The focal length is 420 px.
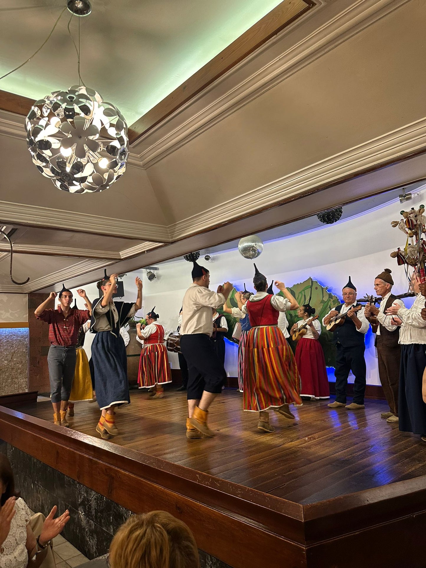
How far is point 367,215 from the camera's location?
6066mm

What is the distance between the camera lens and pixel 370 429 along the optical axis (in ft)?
12.6

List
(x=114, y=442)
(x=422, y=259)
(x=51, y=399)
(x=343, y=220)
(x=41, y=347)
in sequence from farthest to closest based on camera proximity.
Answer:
(x=41, y=347) → (x=343, y=220) → (x=51, y=399) → (x=114, y=442) → (x=422, y=259)

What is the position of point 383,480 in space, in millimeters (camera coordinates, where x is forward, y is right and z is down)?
(2553, 1044, 1203)

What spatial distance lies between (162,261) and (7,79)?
3015mm

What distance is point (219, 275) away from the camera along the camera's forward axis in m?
8.48

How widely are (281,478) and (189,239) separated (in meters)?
2.55

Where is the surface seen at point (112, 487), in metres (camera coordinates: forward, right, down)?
(2.82, -0.68, 1.38)

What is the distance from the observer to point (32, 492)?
416cm

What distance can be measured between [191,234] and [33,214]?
1.47 m

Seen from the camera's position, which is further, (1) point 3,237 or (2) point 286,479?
(1) point 3,237

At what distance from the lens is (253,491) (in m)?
1.90

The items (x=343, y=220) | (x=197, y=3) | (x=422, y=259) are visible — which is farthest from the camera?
(x=343, y=220)

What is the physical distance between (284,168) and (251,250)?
274 cm

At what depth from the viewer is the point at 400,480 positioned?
252 centimetres

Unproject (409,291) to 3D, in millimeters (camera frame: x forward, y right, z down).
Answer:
(4918, 2325, 87)

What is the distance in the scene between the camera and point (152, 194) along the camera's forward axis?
4.10m

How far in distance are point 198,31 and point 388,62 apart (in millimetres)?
1146

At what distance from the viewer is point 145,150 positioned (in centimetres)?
359

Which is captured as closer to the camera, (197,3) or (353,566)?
(353,566)

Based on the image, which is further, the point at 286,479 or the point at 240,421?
the point at 240,421

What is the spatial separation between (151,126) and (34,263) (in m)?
4.76

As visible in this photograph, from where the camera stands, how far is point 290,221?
152 inches
